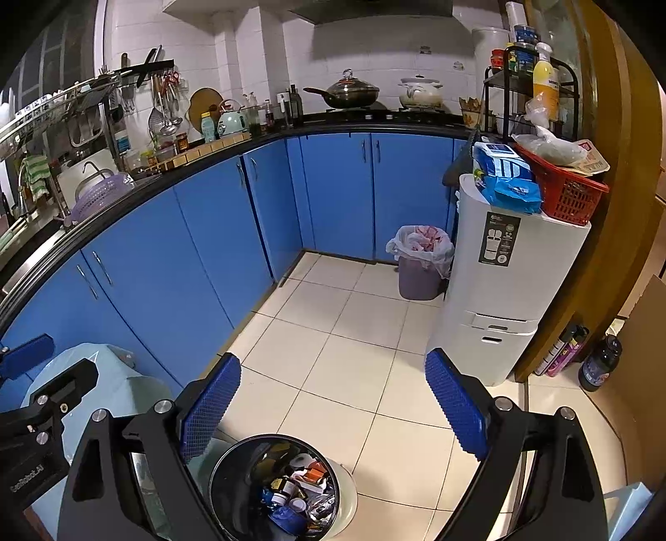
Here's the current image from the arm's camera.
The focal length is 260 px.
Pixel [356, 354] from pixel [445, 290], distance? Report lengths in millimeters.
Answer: 585 millimeters.
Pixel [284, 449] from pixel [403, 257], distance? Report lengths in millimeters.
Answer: 915 millimeters.
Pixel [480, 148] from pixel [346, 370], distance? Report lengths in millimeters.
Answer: 881 millimeters.
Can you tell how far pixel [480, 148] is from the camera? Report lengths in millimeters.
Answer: 470 millimeters.
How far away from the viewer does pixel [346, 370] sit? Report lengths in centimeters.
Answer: 97.0 centimeters.
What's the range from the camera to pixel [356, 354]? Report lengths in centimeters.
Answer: 102.5 centimeters.
